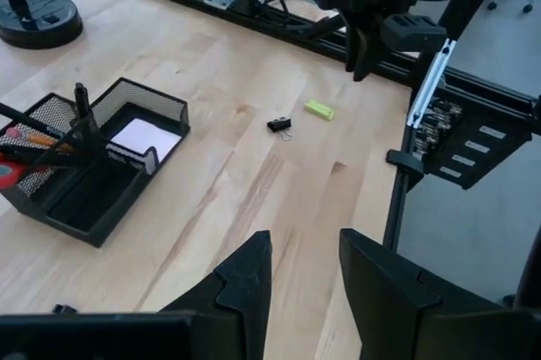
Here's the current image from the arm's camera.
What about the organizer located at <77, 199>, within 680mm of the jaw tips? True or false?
True.

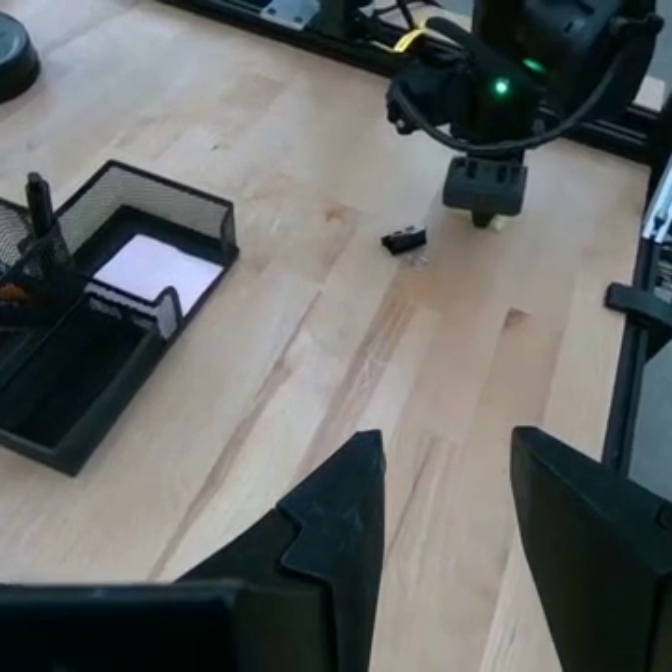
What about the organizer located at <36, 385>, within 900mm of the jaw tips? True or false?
True.

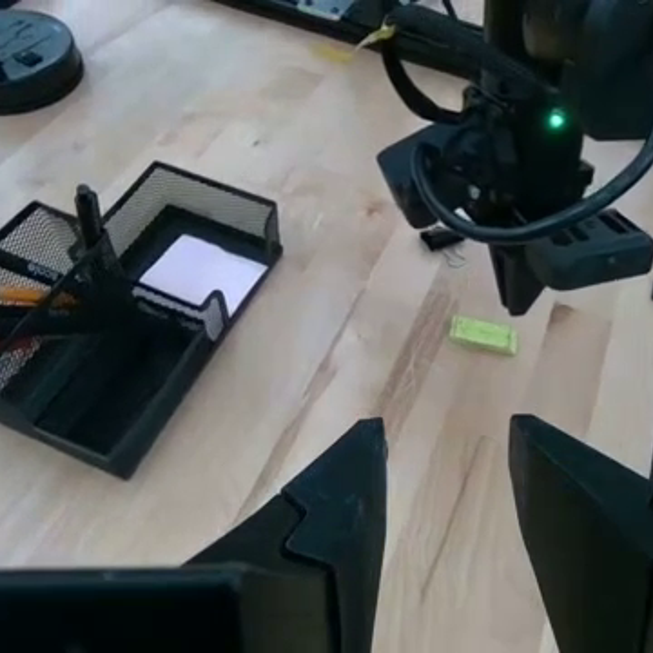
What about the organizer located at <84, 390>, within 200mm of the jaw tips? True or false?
False.

